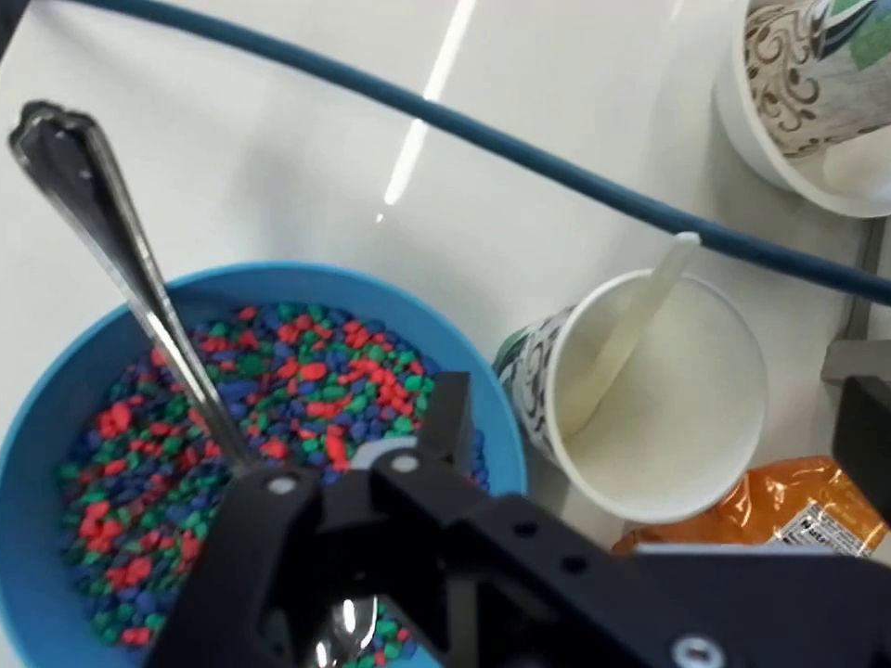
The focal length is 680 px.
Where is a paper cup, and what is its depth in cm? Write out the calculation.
Location: (654, 460)
Edges: (588, 296), (705, 508)
Span in the image = √((705 − 588)² + (508 − 296)²) = 242 px
True span ≈ 8.6 cm
Depth = focal length × true span / span in the image = 680 × 8.6 / 242 = 24.2 cm
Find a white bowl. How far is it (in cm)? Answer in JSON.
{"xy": [877, 170], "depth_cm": 38.6}
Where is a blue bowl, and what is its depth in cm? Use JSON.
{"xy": [40, 604], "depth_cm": 21.6}
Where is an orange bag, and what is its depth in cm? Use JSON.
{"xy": [794, 504], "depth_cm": 33.7}
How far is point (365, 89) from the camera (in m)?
0.249
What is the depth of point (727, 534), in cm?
33.0
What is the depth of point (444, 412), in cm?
14.2
